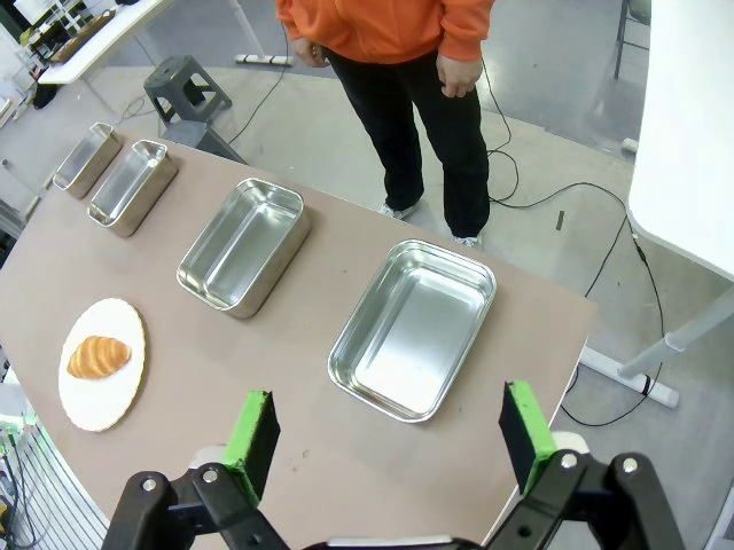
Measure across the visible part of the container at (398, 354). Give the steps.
Physical span: about 18.8 cm
Edge pixels: (371, 405), (452, 254)
Span in pixels = sqrt((452 - 371)^2 + (405 - 254)^2) = 171 px
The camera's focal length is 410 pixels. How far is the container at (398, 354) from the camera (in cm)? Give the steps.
Distance = focal length * physical span / span in pixels = 410 * 18.8 / 171 = 45.1 cm
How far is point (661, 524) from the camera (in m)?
0.06
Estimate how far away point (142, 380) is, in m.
0.53
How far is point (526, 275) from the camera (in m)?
0.47
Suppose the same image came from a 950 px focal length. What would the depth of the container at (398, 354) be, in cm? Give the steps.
Distance = focal length * physical span / span in pixels = 950 * 18.8 / 171 = 104.4 cm
